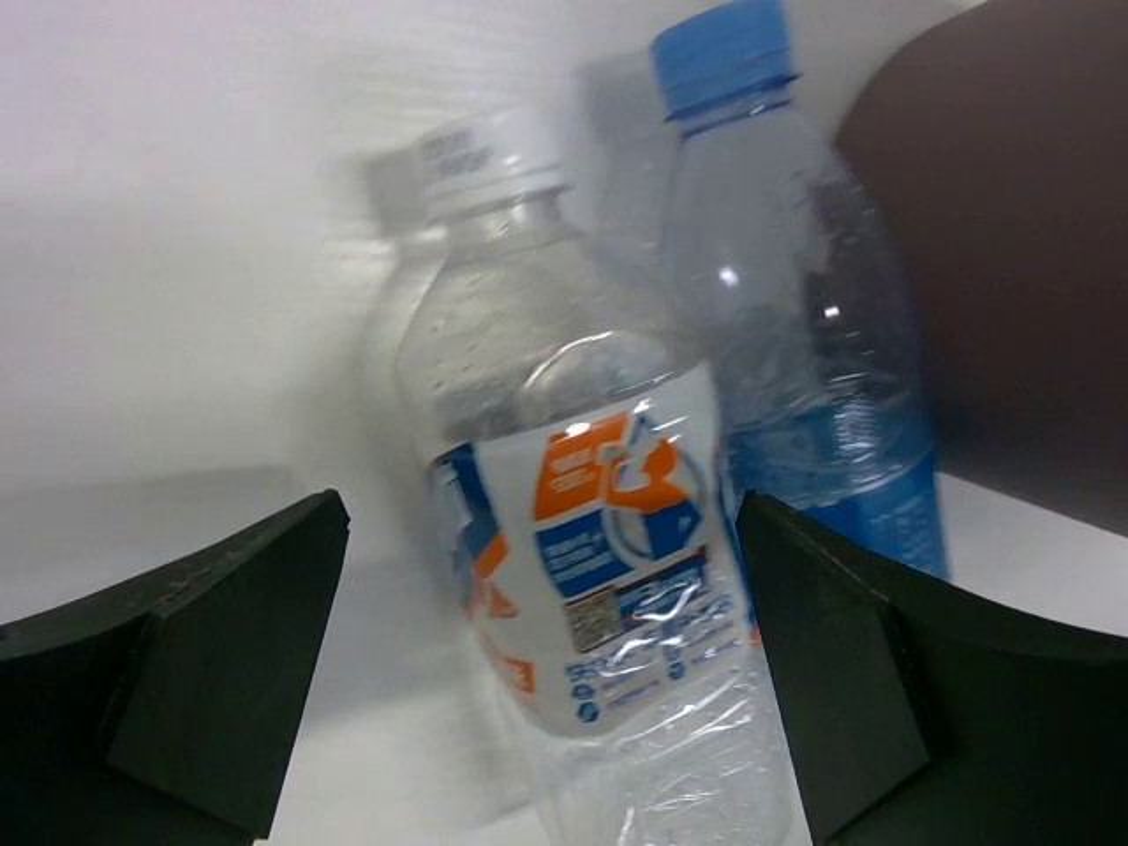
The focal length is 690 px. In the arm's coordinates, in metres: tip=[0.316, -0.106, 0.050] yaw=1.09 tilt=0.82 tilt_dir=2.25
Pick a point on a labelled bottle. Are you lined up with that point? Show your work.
Labelled bottle: pixel (593, 582)
Spot straight below the gripper: (539, 509)
Error right in the image: about 0.005 m
Error up in the image: about -0.012 m
Image right, in the arm's axes = (cos(yaw), sin(yaw)) = (cos(1.09), sin(1.09)) = (0.462, 0.887)
Image up, in the arm's axes = (-sin(yaw), cos(yaw)) = (-0.887, 0.462)
Move = error right * image right + error up * image up = 0.005 * (0.462, 0.887) + (-0.012) * (-0.887, 0.462) = (0.013, -0.001) m
New position = tip + move = (0.316, -0.106) + (0.013, -0.001) = (0.329, -0.107) m
Length of the move = sqrt(0.013^2 + (-0.001)^2) = 0.013 m
Lined up (within 0.02 m)? 0.013 < 0.02, so yes
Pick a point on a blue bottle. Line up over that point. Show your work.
Blue bottle: pixel (809, 353)
Spot straight below the gripper: (539, 509)
Error right in the image: about 0.070 m
Error up in the image: about 0.032 m
Image right, in the arm's axes = (cos(yaw), sin(yaw)) = (cos(1.09), sin(1.09)) = (0.462, 0.887)
Image up, in the arm's axes = (-sin(yaw), cos(yaw)) = (-0.887, 0.462)
Move = error right * image right + error up * image up = 0.070 * (0.462, 0.887) + 0.032 * (-0.887, 0.462) = (0.004, 0.077) m
New position = tip + move = (0.316, -0.106) + (0.004, 0.077) = (0.320, -0.029) m
Length of the move = sqrt(0.004^2 + 0.077^2) = 0.077 m
Already lined up (within 0.02 m)? 0.077 >= 0.02, so no
